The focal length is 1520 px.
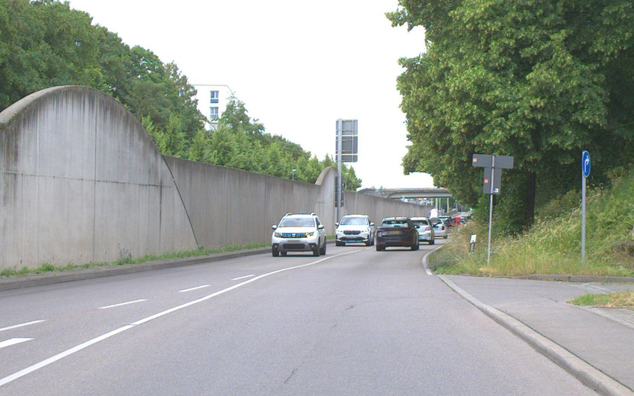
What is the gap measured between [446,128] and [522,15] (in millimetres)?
3829

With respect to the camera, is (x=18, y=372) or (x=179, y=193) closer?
(x=18, y=372)

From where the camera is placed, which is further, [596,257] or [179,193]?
[179,193]

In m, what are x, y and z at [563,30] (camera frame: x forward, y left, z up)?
(42.61, -6.88, 4.65)

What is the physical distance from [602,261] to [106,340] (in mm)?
18987

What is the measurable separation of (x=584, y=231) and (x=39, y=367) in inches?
1027

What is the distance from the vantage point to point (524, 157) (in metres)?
37.4

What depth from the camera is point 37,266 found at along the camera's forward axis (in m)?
34.2

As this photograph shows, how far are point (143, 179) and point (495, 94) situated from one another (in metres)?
10.6

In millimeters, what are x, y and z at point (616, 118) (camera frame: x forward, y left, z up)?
(41449, -8121, 2140)

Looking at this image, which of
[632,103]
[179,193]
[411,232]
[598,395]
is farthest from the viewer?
[411,232]

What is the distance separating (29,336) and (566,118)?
2559 centimetres

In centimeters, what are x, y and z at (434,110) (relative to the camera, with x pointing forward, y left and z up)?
(4440, -341, 254)

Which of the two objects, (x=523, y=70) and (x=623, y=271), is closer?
(x=623, y=271)

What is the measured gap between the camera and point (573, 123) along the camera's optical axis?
41642mm

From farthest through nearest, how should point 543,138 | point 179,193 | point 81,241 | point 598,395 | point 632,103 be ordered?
point 179,193, point 632,103, point 543,138, point 81,241, point 598,395

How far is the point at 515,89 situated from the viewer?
137 feet

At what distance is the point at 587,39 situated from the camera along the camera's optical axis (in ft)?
141

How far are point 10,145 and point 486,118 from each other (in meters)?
14.5

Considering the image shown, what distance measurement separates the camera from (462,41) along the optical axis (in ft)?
147

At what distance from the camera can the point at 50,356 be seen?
15595 millimetres

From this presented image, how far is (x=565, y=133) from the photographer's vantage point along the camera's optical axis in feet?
136

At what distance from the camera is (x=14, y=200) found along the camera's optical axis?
32781mm
